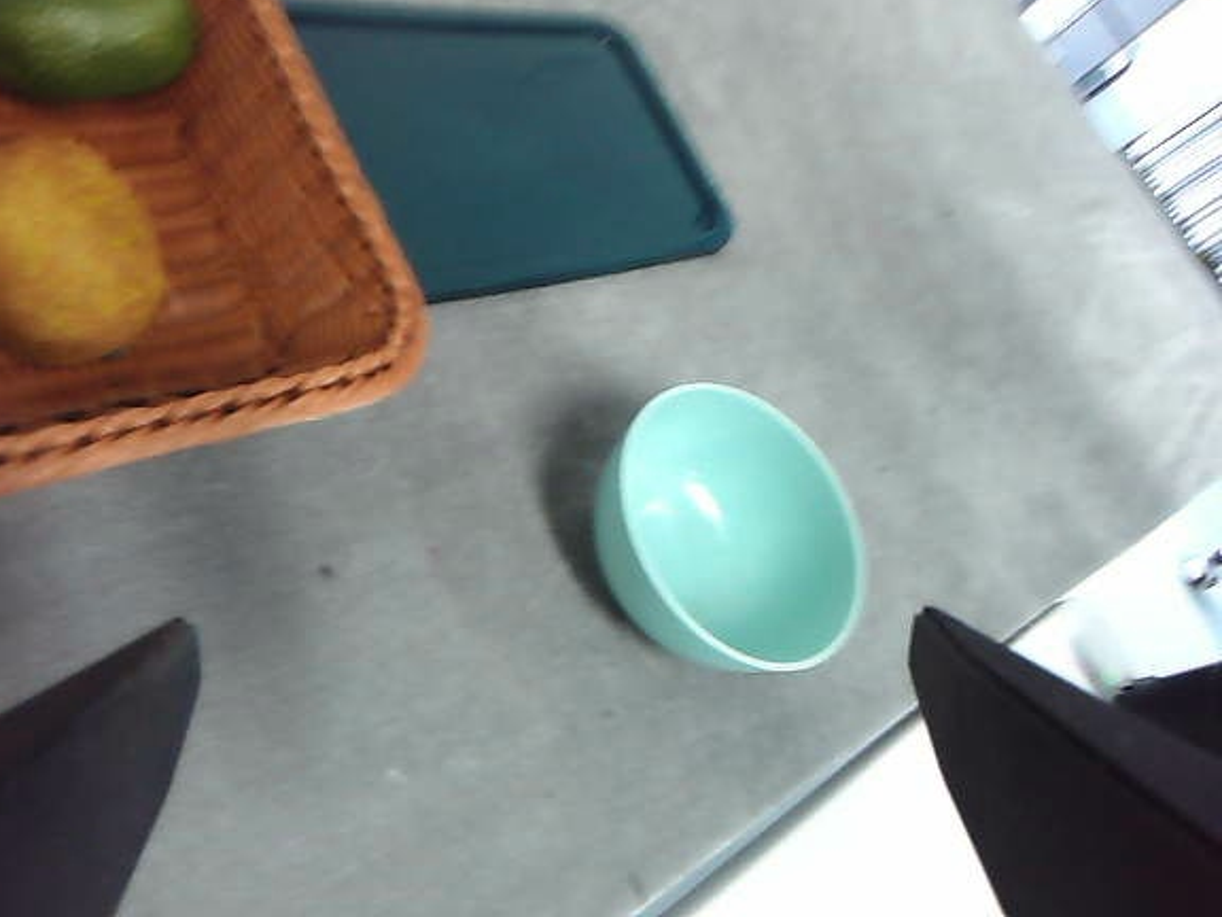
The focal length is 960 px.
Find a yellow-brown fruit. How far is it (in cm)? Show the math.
Pixel: (58, 249)
Opposite edges: (13, 140), (101, 354)
Size in pixels = sqrt((101 - 13)^2 + (354 - 140)^2) = 231 px
True size: about 6.9 cm
Distance from the camera = focal length * true size / size in pixels = 960 * 6.9 / 231 = 28.7 cm
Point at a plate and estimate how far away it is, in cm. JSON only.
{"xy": [493, 143], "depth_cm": 48.3}
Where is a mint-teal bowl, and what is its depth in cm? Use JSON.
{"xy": [737, 527], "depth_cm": 43.8}
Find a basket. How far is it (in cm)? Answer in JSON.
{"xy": [340, 217], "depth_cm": 34.2}
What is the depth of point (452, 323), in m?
0.423
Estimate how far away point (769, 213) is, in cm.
58.6
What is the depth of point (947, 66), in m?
0.817
